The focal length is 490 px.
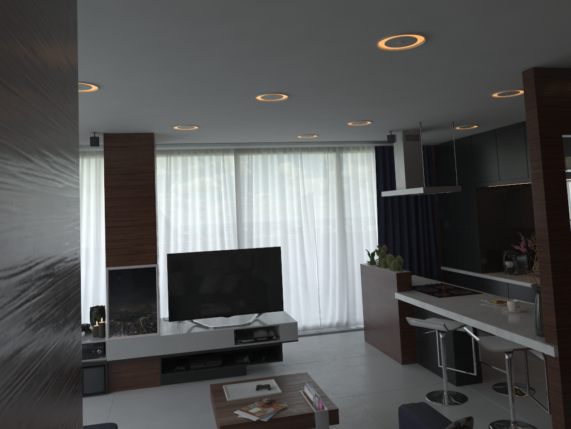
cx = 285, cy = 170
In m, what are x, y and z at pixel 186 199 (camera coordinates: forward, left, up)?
(6.57, 1.32, -0.38)

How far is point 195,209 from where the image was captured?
6628mm

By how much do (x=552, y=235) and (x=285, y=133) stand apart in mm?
3068

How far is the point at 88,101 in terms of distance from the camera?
361cm

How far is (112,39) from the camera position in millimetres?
2381

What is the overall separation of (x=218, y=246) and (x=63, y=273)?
598cm

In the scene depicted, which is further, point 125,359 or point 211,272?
point 211,272

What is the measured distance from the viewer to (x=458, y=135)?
643 centimetres

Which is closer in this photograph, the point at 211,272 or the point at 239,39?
the point at 239,39

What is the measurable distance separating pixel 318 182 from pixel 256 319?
2.30 m

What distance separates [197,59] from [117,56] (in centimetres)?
42

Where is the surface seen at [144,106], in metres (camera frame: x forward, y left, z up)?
(3.87, 1.11, 0.50)

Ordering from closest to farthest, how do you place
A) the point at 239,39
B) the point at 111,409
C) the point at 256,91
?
the point at 239,39, the point at 256,91, the point at 111,409

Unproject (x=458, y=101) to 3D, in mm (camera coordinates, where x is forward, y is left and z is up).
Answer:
(4262, -1493, 592)

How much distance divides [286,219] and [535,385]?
11.6ft

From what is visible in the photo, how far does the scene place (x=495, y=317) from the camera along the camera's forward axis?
3.93 meters

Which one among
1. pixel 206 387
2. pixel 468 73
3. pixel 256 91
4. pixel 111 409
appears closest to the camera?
pixel 468 73

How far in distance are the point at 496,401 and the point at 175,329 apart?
10.2ft

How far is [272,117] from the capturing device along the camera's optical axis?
4.56 m

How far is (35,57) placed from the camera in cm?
66

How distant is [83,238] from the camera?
631 cm

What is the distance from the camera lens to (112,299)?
4.86 meters

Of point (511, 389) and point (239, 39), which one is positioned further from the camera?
point (511, 389)
